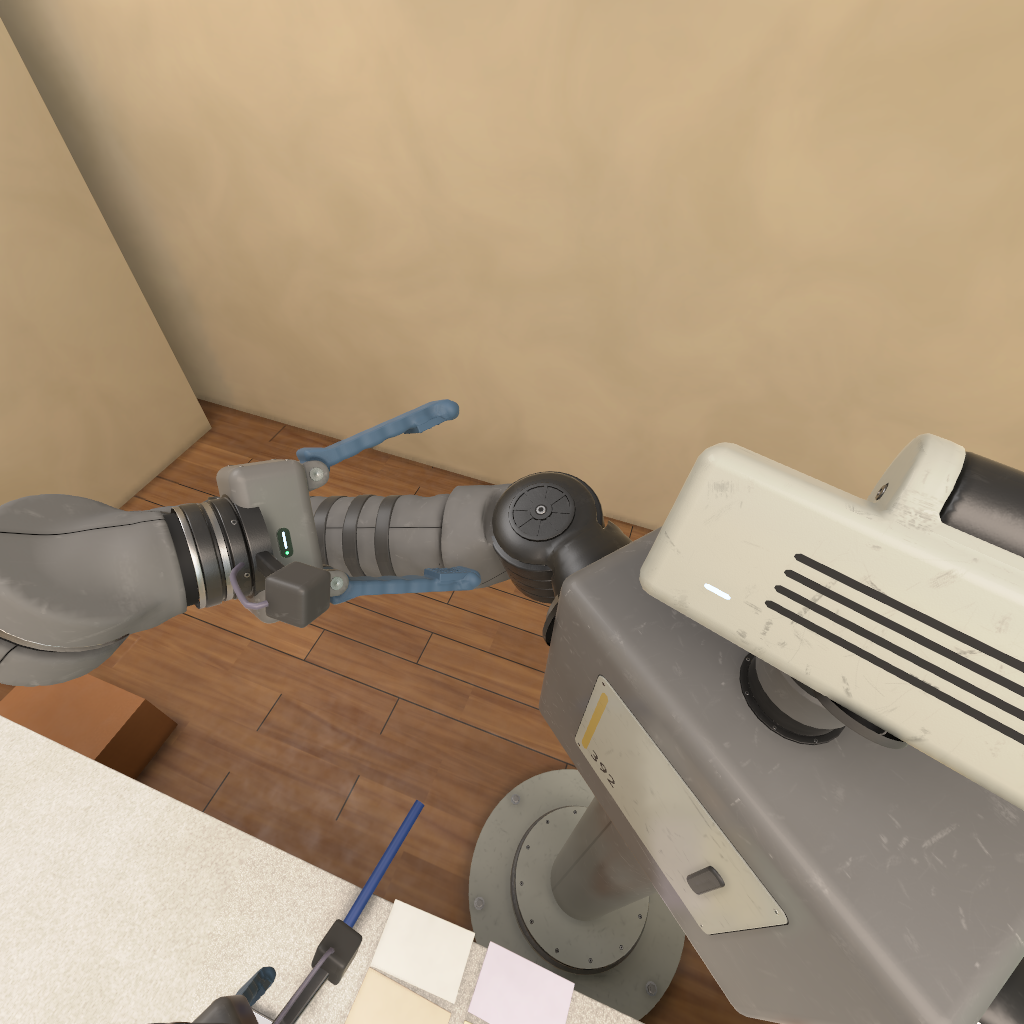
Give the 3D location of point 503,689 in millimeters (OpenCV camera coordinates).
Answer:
(-27, 566, 1680)

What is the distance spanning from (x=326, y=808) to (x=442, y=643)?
56.7cm

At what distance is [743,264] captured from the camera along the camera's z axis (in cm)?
132.9

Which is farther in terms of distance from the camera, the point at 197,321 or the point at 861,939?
the point at 197,321

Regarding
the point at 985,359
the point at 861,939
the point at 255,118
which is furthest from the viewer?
the point at 255,118

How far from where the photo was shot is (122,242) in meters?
2.01

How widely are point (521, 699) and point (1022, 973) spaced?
1436 millimetres

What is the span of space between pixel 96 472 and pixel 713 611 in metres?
2.40

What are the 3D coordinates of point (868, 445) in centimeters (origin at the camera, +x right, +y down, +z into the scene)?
(105.3, -19.6, 155.6)

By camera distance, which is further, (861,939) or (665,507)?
(665,507)

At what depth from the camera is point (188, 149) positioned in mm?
1634

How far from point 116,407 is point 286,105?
1.25m

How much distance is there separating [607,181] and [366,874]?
185.0cm

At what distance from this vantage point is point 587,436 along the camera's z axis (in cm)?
189.9

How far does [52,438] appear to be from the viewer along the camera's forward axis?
1795mm

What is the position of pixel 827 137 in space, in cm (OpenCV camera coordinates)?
(66.1, -78.5, 110.4)

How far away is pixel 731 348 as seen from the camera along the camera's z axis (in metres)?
1.49

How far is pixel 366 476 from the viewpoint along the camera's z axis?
2271 mm

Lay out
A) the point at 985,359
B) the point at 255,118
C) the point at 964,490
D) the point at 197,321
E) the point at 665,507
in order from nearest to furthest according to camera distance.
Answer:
the point at 964,490, the point at 985,359, the point at 255,118, the point at 665,507, the point at 197,321

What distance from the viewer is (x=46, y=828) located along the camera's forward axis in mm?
782

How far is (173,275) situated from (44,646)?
7.591ft

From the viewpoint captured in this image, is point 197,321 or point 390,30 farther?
point 197,321

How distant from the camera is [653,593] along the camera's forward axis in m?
0.25
